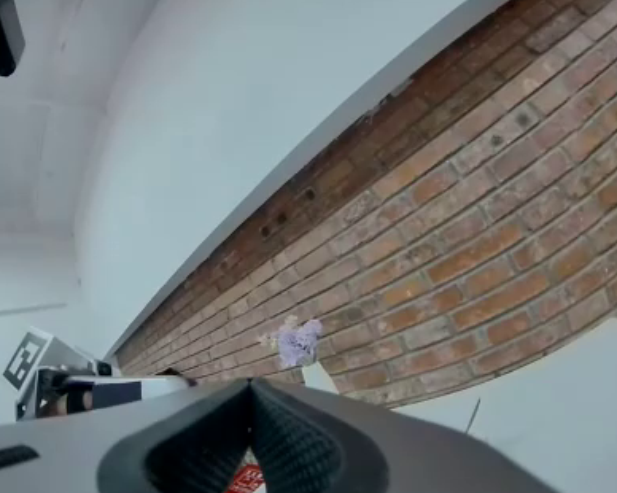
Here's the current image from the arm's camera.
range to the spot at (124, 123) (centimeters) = 112
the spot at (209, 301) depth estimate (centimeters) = 95
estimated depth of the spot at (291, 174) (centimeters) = 67
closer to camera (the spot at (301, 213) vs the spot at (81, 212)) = spot at (301, 213)
